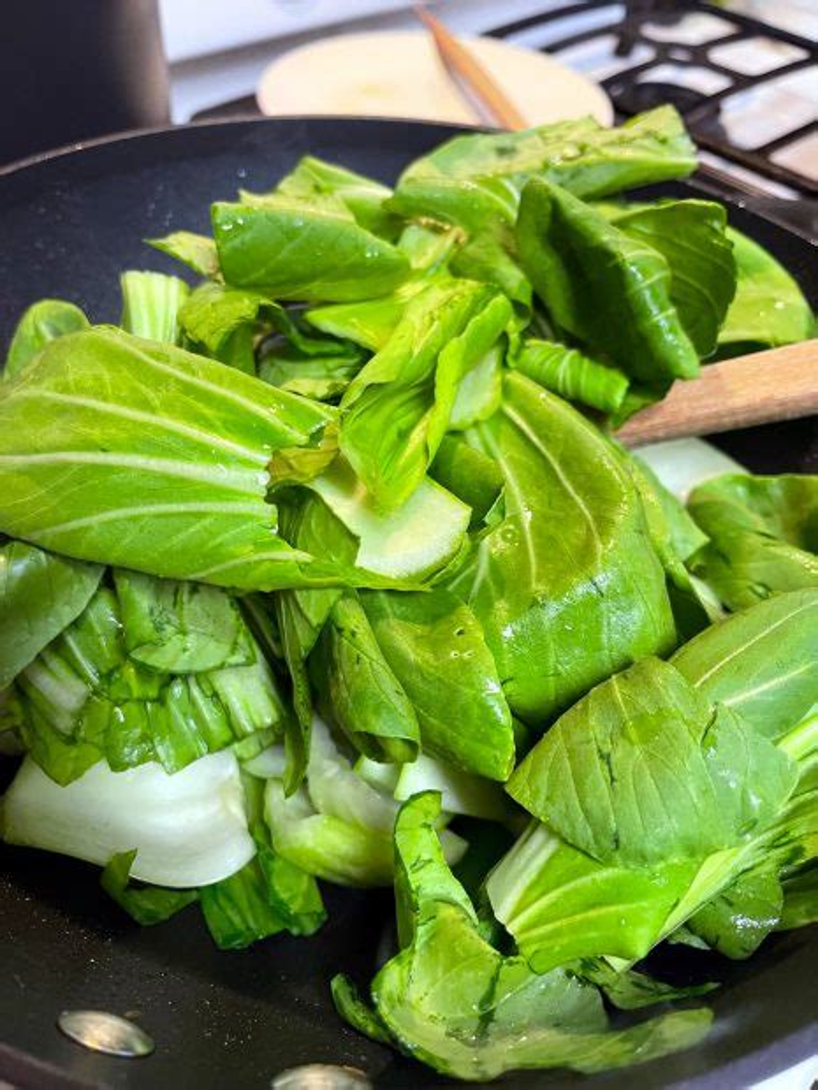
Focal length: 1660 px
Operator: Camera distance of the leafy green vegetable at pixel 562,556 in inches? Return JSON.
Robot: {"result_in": 17.0}
